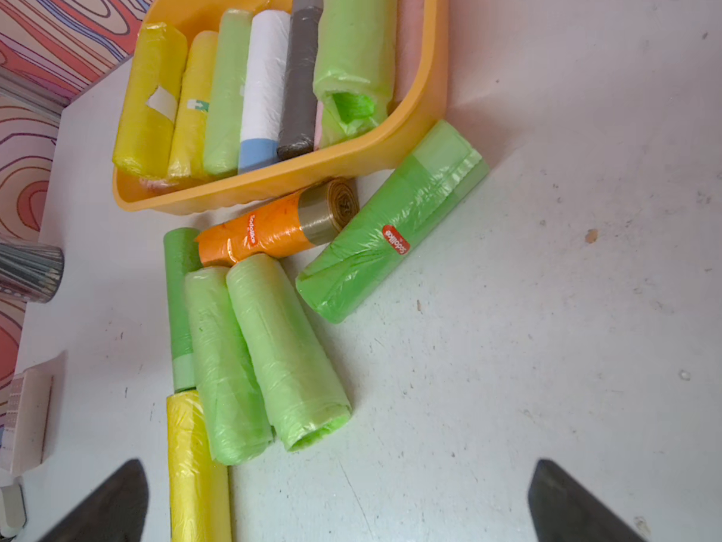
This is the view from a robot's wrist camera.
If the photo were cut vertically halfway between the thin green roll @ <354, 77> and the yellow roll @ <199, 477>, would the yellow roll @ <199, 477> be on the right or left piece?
Left
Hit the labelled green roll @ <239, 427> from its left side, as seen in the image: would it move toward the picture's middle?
Yes
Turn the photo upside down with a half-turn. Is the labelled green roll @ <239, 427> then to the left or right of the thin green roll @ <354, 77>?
Right
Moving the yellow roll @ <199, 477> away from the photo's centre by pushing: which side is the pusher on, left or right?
Right
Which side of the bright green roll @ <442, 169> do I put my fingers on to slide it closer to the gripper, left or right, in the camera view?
Right
